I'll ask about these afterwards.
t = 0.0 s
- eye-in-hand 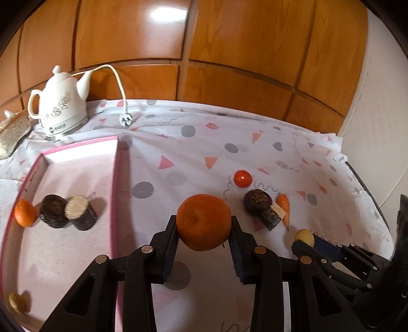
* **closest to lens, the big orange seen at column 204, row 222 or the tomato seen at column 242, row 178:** The big orange
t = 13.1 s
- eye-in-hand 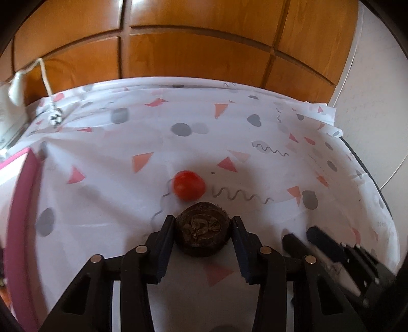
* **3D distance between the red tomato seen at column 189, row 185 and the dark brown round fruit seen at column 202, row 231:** 1.9 in
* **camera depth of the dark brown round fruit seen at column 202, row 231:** 4.0 in
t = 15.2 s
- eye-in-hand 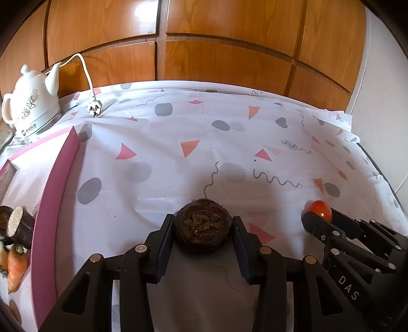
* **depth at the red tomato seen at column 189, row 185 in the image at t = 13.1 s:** 5.4 in
